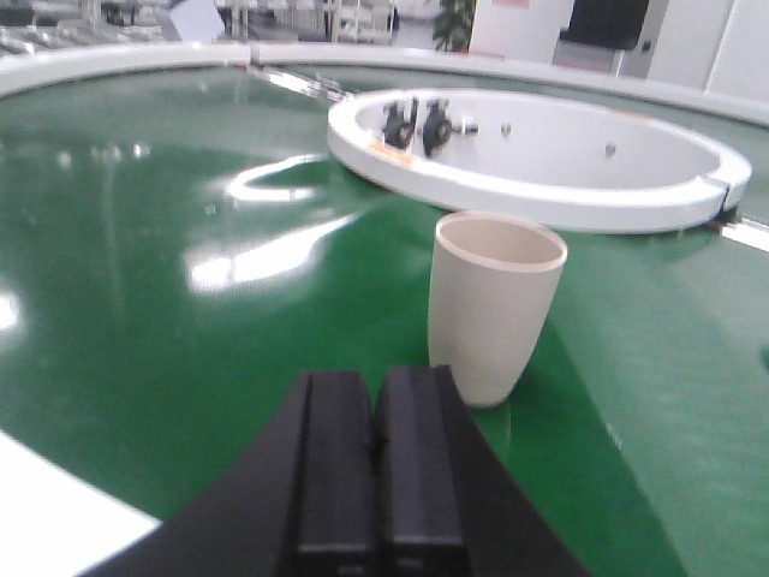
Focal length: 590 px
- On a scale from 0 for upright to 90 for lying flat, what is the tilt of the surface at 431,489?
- 79 degrees
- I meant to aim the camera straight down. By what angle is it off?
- 61 degrees
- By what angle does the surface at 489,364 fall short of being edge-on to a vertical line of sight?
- 9 degrees
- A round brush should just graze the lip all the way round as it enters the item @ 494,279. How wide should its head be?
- 7.2 centimeters
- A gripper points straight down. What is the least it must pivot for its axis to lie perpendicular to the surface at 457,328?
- 84 degrees
